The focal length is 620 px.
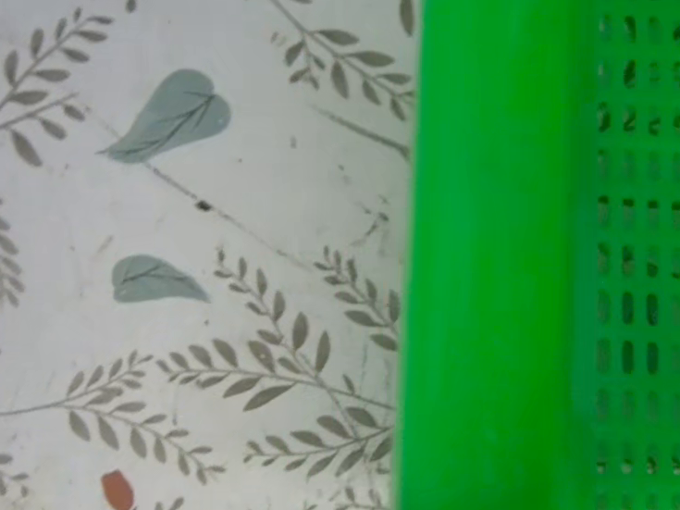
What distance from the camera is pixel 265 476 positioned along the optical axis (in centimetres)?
15.8

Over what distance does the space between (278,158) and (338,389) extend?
2.26 inches

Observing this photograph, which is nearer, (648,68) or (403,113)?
(648,68)

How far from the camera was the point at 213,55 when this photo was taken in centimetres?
17.7

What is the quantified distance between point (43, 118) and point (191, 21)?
0.140ft

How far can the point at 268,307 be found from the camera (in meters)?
0.165

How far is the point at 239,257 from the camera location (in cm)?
16.8

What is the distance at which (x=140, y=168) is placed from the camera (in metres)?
0.174

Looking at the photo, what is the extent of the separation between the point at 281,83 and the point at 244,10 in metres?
0.020

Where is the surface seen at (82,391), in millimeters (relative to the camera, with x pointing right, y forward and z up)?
(-60, 166, -32)

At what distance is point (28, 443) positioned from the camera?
0.166 metres

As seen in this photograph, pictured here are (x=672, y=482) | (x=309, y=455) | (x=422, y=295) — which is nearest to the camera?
(x=422, y=295)

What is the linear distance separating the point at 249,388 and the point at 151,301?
3.1cm

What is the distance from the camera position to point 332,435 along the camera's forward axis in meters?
0.158

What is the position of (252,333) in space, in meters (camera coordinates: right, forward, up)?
(-0.020, 0.164, -0.019)

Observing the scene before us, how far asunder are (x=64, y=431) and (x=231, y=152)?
0.075 metres

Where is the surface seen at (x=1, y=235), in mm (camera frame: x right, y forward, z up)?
(-79, 175, 3)

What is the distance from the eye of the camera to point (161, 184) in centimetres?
17.3

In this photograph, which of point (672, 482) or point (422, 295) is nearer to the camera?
point (422, 295)

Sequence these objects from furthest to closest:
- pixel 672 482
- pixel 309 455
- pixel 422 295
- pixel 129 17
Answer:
pixel 129 17, pixel 309 455, pixel 672 482, pixel 422 295

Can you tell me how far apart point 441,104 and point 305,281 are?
10.0cm

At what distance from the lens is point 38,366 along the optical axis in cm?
16.9
